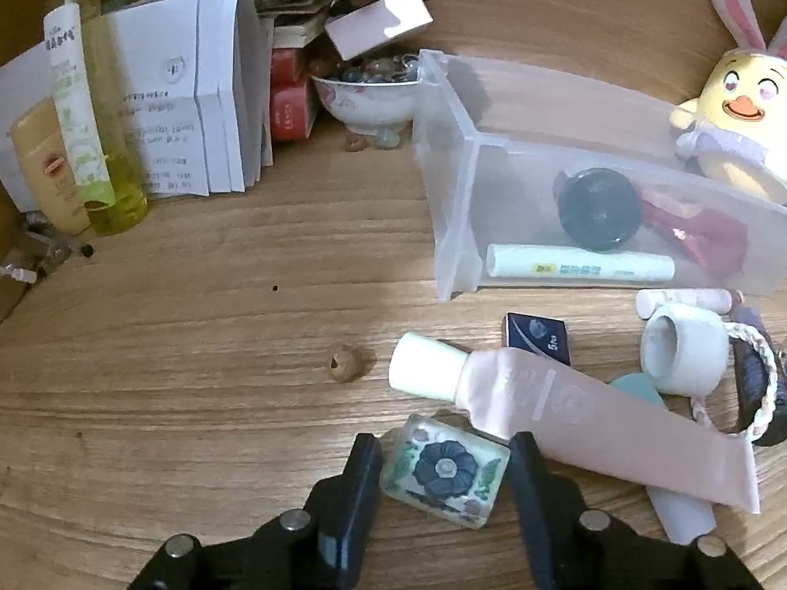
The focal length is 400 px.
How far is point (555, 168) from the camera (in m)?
0.130
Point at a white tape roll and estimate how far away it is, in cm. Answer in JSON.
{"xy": [684, 350], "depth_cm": 13.6}
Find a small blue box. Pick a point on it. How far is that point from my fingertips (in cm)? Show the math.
Where the fingertips would meet: pixel (444, 448), depth: about 13.1 cm
Small blue box: pixel (538, 337), depth: about 16.2 cm
Ahead = object depth - fingertip depth = 16.2 - 13.1 = 3.1 cm
Right of the fingertips: about 3.8 cm
Down from the fingertips: about -3.8 cm
Distance = sqrt(ahead^2 + right^2 + down^2) = sqrt(3.1^2 + 3.8^2 + (-3.8)^2) = 6.2 cm
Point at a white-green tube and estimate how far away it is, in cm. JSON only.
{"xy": [577, 267], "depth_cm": 18.1}
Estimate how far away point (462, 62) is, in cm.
21.9
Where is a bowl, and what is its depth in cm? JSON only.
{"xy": [369, 96], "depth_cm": 23.5}
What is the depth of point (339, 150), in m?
0.264
